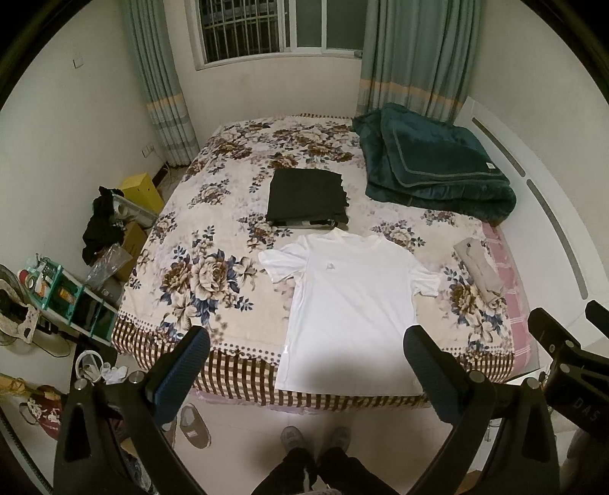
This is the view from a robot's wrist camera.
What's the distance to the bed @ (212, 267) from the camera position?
84.0 cm
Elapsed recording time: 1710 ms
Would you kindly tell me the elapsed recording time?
1710 ms
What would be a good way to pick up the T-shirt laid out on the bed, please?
Grip it gently by both shoulders.
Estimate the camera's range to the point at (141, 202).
148.0 cm
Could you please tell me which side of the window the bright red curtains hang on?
The curtains aren't bright red; they are a grey-teal colour and hang on both sides of the window.
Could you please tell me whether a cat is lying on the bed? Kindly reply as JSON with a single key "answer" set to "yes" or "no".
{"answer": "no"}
